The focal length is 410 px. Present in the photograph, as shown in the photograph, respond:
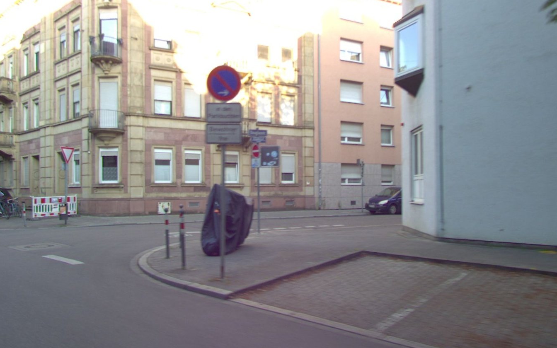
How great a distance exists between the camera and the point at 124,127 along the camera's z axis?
68.1ft

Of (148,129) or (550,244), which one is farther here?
(148,129)

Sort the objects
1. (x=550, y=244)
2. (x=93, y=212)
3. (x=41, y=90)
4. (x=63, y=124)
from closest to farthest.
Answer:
(x=550, y=244) < (x=93, y=212) < (x=63, y=124) < (x=41, y=90)

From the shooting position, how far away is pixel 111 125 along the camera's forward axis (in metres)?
20.7

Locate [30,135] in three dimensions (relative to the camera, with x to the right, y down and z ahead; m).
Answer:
(-16.06, -2.40, 25.70)

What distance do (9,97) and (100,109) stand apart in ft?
35.7

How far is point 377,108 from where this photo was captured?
29387mm

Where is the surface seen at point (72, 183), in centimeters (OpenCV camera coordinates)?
(-1149, 52, 2227)

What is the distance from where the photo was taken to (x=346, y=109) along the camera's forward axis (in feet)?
91.9

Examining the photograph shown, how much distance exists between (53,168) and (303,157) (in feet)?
49.6

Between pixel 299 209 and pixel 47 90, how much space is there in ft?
54.9

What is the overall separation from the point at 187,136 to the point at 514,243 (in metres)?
16.9

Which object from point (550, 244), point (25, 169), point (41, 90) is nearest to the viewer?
point (550, 244)

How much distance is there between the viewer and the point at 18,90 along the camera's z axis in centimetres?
2699

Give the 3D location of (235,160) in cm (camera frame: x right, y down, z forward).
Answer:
(-253, -77, 2383)

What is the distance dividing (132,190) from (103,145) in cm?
266

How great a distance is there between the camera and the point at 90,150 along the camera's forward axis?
20.8 meters

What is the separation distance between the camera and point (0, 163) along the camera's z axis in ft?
96.2

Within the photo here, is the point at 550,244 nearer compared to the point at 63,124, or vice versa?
the point at 550,244

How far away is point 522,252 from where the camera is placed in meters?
8.75

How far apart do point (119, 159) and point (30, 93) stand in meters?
10.4

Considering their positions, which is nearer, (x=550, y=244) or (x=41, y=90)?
(x=550, y=244)

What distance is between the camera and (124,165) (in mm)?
20684
